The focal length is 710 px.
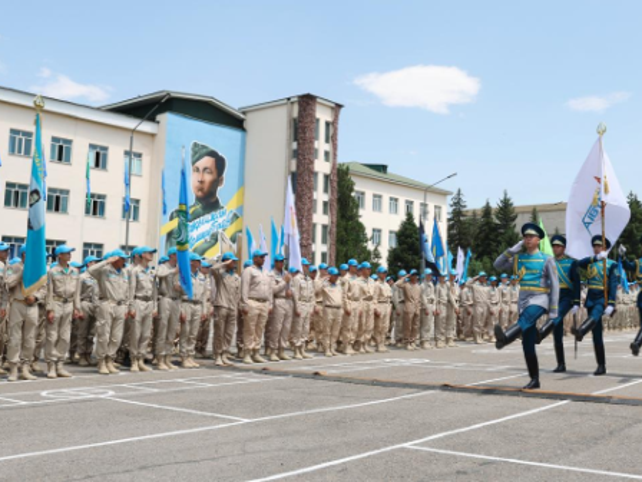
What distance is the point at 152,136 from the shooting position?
4534cm

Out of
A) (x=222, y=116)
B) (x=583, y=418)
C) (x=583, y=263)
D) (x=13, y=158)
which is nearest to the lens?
(x=583, y=418)

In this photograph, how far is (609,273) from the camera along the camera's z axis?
12.2m

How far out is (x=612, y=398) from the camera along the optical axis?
344 inches

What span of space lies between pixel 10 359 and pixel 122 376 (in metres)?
1.75

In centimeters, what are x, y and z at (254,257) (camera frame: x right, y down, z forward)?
(-134, 33, 1423)

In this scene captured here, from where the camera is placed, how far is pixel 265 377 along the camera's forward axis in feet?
37.9

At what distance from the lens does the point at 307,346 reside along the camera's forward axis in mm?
18816

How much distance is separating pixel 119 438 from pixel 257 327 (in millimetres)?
7914

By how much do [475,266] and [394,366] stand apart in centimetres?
5484

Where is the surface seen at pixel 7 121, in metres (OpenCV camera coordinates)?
(-16.85, -6.44, 38.11)

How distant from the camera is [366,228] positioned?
63937 mm

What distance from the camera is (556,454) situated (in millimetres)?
5922

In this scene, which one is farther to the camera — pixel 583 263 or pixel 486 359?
pixel 486 359

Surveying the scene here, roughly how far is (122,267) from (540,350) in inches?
443

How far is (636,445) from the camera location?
20.6 feet

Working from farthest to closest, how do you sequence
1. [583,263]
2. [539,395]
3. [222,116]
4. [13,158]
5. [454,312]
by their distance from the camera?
[222,116]
[13,158]
[454,312]
[583,263]
[539,395]

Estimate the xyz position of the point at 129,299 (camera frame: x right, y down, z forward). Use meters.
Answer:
(-3.39, 1.03, 12.52)

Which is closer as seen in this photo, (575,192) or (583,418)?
(583,418)

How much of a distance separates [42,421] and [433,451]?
4117mm

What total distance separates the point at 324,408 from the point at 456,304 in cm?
1324

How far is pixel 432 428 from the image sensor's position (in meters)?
7.06

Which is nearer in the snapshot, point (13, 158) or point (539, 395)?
point (539, 395)
